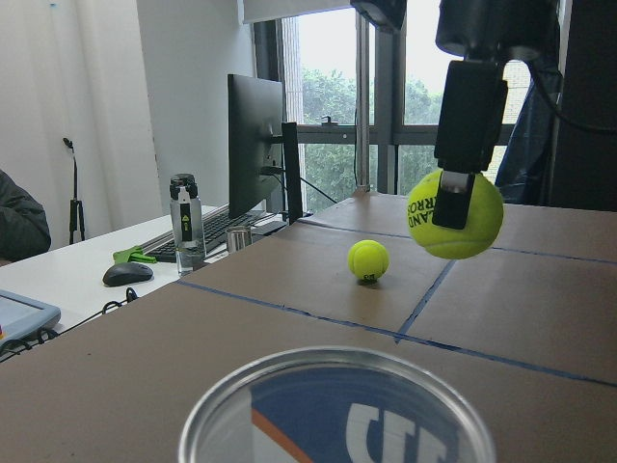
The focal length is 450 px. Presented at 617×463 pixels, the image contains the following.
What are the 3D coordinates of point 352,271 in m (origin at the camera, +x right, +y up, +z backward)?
(0.072, -0.062, -0.744)

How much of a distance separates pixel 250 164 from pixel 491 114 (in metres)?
0.840

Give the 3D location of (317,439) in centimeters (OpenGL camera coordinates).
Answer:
(0.8, -18.4, -40.1)

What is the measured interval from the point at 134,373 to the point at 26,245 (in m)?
1.055

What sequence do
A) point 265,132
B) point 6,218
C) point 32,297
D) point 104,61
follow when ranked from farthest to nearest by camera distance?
point 104,61, point 6,218, point 265,132, point 32,297

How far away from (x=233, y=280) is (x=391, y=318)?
0.955 feet

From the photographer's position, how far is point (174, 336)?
0.589 meters

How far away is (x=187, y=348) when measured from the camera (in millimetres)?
559

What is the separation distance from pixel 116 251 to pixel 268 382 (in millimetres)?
943

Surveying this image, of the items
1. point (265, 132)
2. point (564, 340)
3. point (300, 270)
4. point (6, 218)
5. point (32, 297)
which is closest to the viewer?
point (564, 340)

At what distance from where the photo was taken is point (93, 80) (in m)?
2.497

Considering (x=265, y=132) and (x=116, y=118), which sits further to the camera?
(x=116, y=118)

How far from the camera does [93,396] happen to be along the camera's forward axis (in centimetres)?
47.1

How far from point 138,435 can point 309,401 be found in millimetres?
164

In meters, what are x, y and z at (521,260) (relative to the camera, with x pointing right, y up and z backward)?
(0.382, -0.048, -0.809)

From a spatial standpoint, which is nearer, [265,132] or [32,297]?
[32,297]

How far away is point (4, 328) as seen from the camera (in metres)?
0.778

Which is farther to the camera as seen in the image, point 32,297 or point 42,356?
point 32,297

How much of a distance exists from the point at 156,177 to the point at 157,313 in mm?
1968

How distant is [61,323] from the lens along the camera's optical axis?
33.36 inches

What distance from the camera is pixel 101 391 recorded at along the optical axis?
479 mm

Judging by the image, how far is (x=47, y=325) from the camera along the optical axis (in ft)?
2.669

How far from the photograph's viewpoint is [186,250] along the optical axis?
1.042 metres
